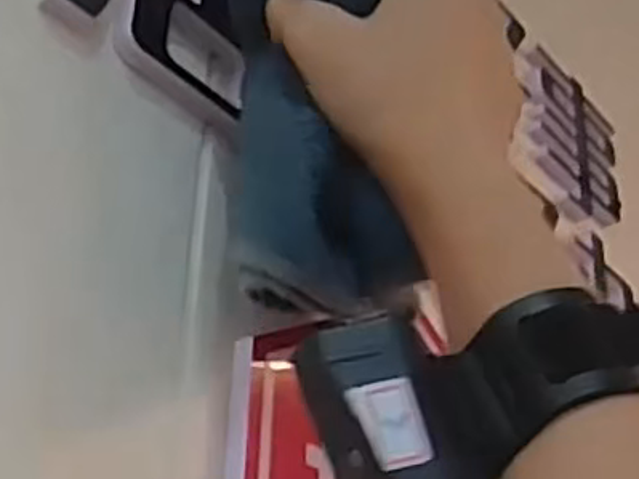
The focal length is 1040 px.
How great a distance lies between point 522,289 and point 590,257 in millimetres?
412

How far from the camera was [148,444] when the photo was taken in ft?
1.165

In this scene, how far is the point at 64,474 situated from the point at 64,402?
24mm

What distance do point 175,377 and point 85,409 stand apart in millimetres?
45

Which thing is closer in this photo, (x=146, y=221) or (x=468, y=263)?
(x=468, y=263)

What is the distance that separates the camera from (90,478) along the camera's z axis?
0.331 m

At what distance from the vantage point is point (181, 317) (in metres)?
0.389

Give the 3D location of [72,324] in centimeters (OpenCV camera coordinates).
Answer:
(-8.2, 2.9, 34.5)

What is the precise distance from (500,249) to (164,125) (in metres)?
0.161

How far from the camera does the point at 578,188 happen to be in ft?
2.335

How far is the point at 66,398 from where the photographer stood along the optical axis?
334mm

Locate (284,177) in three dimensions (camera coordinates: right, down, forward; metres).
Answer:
(-0.012, -0.020, 0.351)

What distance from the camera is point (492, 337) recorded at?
29.0 centimetres

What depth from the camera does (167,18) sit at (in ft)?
1.388

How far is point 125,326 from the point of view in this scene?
0.366 m

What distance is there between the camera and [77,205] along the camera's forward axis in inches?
14.35

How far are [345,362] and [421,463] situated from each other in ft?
0.113

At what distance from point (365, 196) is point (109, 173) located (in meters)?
0.096

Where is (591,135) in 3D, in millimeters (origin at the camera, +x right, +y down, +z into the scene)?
(200, -75, 767)
